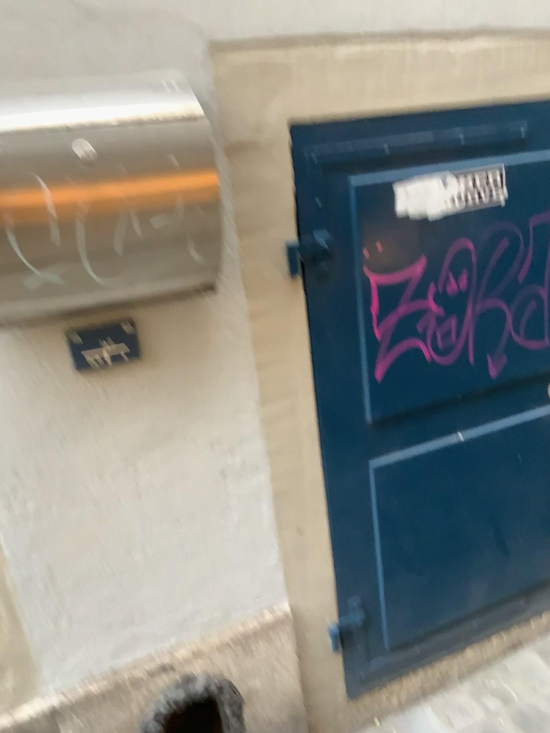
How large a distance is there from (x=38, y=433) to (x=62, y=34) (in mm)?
614

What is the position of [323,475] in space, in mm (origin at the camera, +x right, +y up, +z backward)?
(100, -224, -1322)

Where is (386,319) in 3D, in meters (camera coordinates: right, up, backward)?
(0.22, 0.09, -1.27)

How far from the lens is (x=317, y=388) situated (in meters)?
1.26

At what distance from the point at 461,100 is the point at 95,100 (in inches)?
27.3

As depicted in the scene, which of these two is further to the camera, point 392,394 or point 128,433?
point 392,394

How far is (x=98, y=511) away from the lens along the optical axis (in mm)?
1149

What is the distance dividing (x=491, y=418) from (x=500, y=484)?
0.58ft

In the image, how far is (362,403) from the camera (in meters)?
1.31

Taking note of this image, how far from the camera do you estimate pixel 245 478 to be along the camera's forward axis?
125cm

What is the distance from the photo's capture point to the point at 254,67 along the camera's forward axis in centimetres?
106

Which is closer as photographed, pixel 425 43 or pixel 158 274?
pixel 158 274

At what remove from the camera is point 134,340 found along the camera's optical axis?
109 cm

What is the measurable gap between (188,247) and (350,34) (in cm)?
49

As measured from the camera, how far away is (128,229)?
94 cm

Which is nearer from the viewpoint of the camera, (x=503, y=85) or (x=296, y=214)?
(x=296, y=214)

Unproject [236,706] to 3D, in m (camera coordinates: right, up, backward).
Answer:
(-0.08, -0.72, -1.36)

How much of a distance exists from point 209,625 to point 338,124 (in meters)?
1.00

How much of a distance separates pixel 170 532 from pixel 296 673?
0.48 m

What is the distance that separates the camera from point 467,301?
4.42ft

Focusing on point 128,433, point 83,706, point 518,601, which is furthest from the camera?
point 518,601

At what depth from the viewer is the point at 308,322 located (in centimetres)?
122

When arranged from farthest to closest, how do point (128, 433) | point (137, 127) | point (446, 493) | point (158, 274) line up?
point (446, 493) → point (128, 433) → point (158, 274) → point (137, 127)
